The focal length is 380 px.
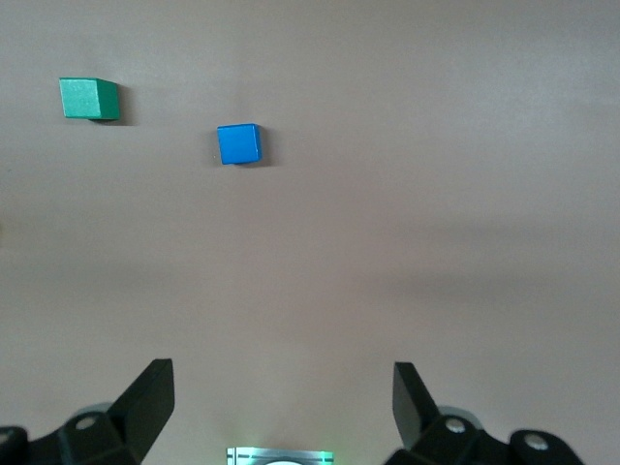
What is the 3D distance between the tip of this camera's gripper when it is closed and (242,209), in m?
0.426

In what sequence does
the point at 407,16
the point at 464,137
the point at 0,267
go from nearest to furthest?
1. the point at 407,16
2. the point at 464,137
3. the point at 0,267

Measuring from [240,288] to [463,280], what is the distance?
14.01 inches

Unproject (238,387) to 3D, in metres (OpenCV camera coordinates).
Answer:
(-0.128, 0.265, 0.648)

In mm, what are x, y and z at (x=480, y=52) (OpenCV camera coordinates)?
(232, -249, 511)

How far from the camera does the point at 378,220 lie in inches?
22.50

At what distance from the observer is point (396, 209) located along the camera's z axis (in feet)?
1.861

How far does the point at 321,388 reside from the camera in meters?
0.649

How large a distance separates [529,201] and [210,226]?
48.6 cm

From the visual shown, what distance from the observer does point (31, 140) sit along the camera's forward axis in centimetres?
54.2

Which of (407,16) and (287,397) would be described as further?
(287,397)

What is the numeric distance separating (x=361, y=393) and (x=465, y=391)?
0.181 meters

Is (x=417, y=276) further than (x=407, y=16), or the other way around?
(x=417, y=276)

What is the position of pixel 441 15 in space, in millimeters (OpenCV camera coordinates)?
(173, -294, 499)

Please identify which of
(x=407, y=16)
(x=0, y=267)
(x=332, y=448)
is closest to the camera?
(x=407, y=16)

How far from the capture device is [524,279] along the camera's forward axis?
0.595 meters

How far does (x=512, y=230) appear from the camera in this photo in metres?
0.575

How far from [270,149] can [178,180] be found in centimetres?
14.6

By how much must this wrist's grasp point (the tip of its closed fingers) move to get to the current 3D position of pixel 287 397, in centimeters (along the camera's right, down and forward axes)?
(-3.3, 22.7, 49.0)

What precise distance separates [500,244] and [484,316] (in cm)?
12.3

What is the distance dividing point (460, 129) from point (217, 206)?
1.228ft

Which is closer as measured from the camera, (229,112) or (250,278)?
(229,112)

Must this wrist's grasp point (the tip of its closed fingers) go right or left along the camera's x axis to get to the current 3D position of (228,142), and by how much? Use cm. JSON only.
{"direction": "left", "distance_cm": 10.1}

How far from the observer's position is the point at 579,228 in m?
0.573

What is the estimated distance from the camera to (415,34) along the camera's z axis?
19.90 inches

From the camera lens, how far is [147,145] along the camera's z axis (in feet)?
1.786

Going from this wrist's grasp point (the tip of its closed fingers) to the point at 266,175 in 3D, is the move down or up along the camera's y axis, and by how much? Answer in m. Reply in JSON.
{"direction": "up", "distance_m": 0.146}
